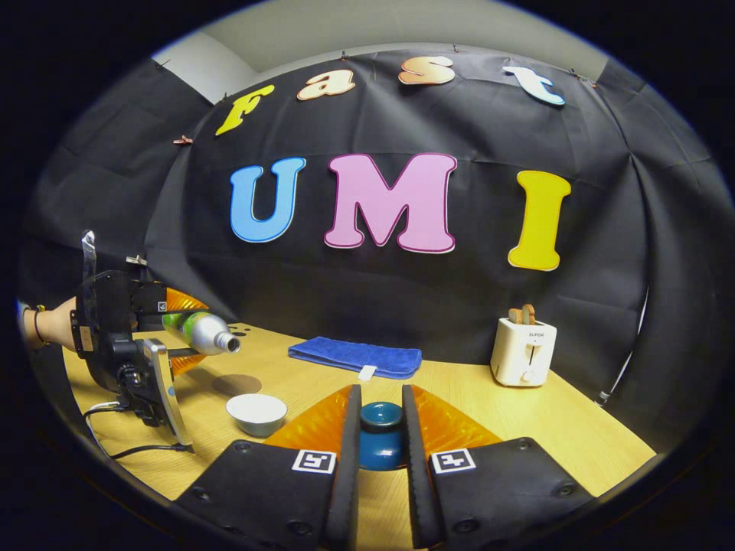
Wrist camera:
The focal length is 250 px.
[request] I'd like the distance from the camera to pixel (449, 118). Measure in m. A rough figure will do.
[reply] 0.58 m or so.
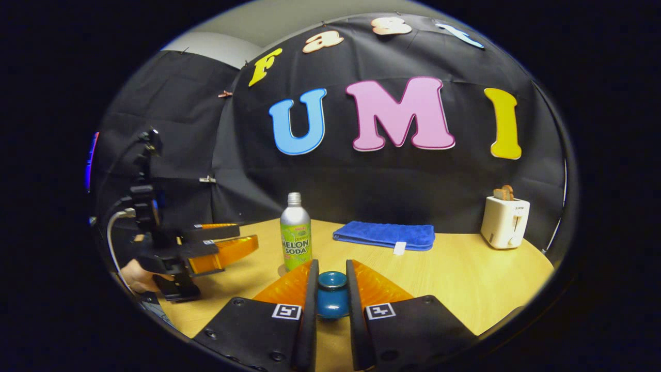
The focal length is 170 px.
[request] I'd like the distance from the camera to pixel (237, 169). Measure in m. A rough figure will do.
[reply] 0.99 m or so.
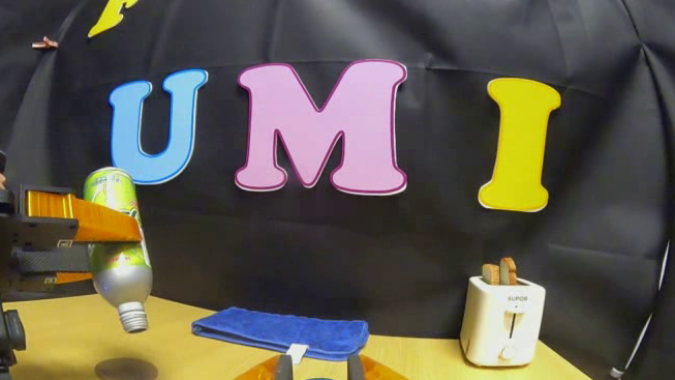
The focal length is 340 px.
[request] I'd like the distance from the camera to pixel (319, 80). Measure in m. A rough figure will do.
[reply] 0.70 m or so.
